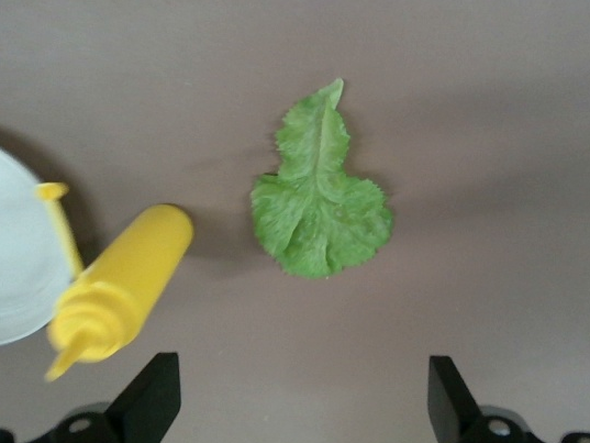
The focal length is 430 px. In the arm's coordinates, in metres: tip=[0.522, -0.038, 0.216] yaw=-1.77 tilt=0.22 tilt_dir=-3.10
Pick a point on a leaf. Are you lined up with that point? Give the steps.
Leaf: at (324, 220)
Going straight down, the gripper lands at: (307, 207)
Gap right in the picture: about 0.015 m
Gap up in the picture: about -0.013 m
Picture right, in the arm's axes = (cos(yaw), sin(yaw)) = (cos(-1.77), sin(-1.77)) = (-0.198, -0.980)
Picture up, in the arm's axes = (-sin(yaw), cos(yaw)) = (0.980, -0.198)
Move = gap right * picture right + gap up * picture up = 0.015 * (-0.198, -0.980) + (-0.013) * (0.980, -0.198) = (-0.016, -0.012) m
Target = tip + move = (0.522, -0.038) + (-0.016, -0.012) = (0.506, -0.050) m
Distance to move = sqrt((-0.016)^2 + (-0.012)^2) = 0.02000 m
Lined up (within 0.02 m)? 0.02000 >= 0.02, so no
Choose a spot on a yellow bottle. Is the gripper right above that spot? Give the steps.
Yellow bottle: at (102, 312)
Going straight down, the gripper lands at: (307, 207)
Gap right in the picture: about -0.111 m
Gap up in the picture: about -0.016 m
Picture right, in the arm's axes = (cos(yaw), sin(yaw)) = (cos(-1.77), sin(-1.77)) = (-0.198, -0.980)
Picture up, in the arm's axes = (-sin(yaw), cos(yaw)) = (0.980, -0.198)
Move = gap right * picture right + gap up * picture up = -0.111 * (-0.198, -0.980) + (-0.016) * (0.980, -0.198) = (0.006, 0.112) m
Target = tip + move = (0.522, -0.038) + (0.006, 0.112) = (0.528, 0.074) m
Distance to move = sqrt(0.006^2 + 0.112^2) = 0.112 m
Lined up (within 0.02 m)? 0.112 >= 0.02, so no
